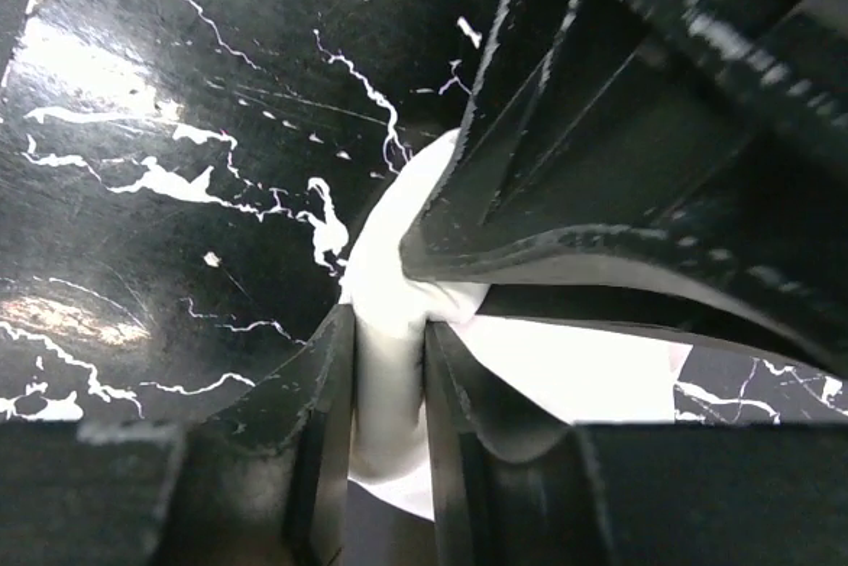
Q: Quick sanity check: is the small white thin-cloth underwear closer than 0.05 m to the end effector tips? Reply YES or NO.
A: NO
